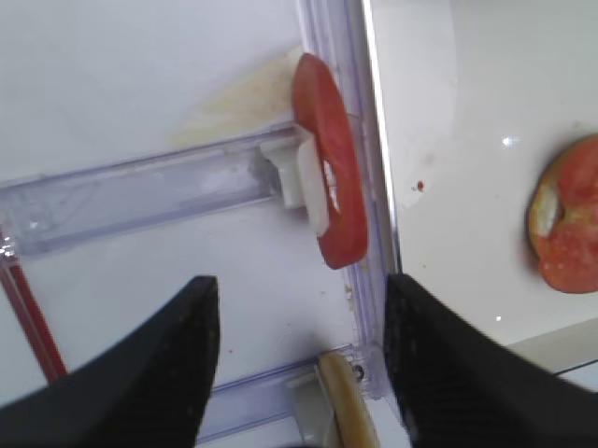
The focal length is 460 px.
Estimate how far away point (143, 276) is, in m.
0.23
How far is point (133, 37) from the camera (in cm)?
19.9
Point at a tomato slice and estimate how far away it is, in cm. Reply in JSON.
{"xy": [319, 106], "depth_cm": 17.6}
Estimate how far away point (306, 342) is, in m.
0.27
